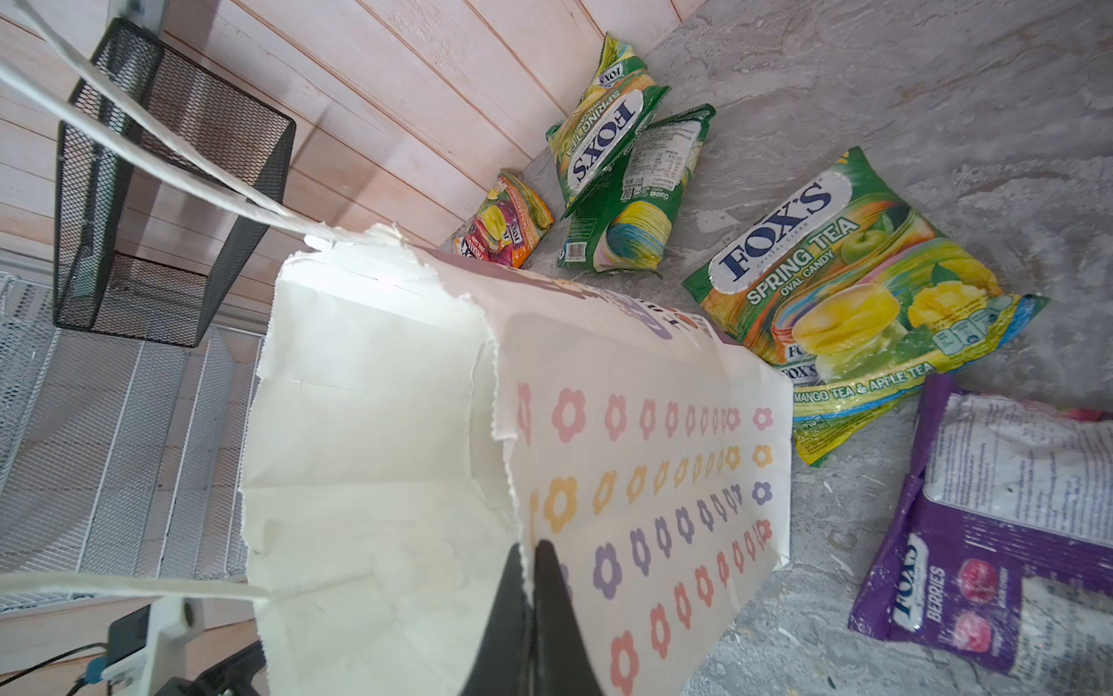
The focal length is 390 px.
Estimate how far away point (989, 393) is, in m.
0.212
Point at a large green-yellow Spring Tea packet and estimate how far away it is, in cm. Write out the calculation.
Position in the image: (840, 288)
Opposite edges: (797, 191), (924, 379)
Apparent size = √((924 - 797)² + (379 - 191)²) = 227 px
Real size ≈ 13.2 cm
Distance = focal length · real size / apparent size = 390 · 13.2 / 227 = 22.7 cm
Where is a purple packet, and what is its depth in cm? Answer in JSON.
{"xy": [987, 583], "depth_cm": 17.8}
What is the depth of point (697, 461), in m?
0.161
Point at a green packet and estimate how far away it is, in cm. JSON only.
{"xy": [624, 218], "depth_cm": 35.6}
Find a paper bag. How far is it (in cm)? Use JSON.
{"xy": [519, 419], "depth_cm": 8.6}
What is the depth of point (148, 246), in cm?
55.9
